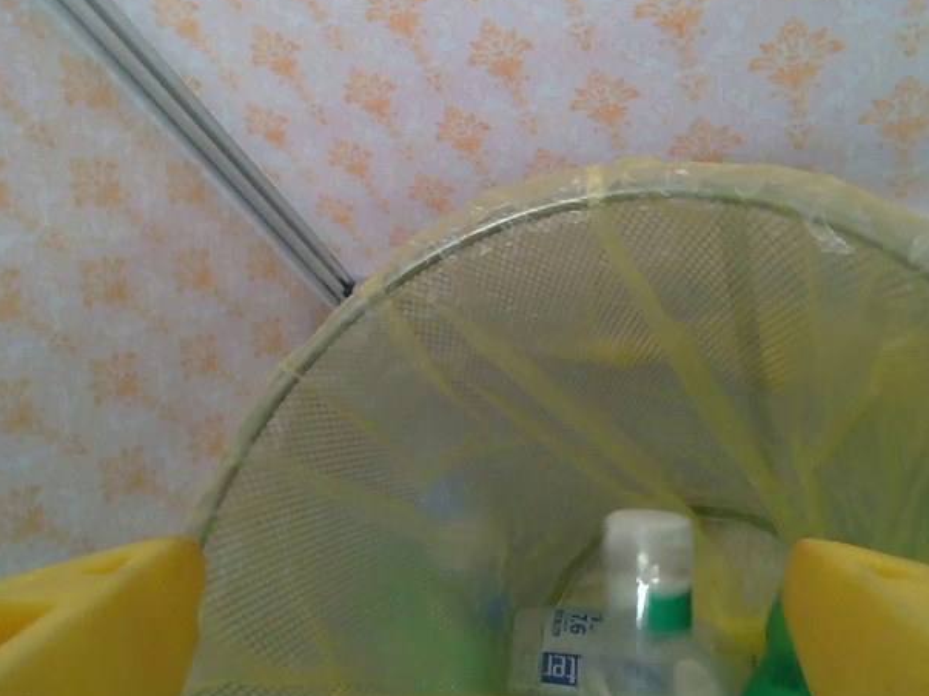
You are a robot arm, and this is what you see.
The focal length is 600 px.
### If the gripper shifted slightly left, as seen from its camera, would its distance to the green plastic bottle at (777, 692) become smaller or larger?
larger

### Is the green plastic bottle at (777, 692) closest to the left or right edge of the photo?
right

